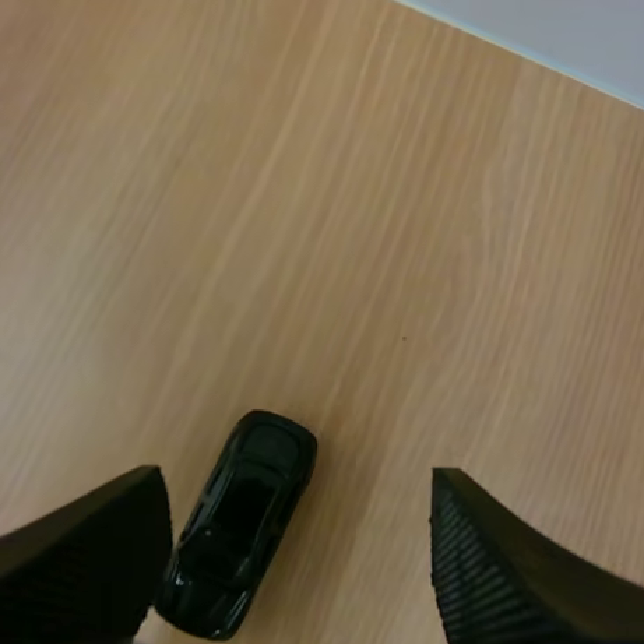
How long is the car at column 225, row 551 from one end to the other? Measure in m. About 0.066 meters
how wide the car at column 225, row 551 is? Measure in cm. About 2.6 centimeters
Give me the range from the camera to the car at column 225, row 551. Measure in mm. About 155 millimeters
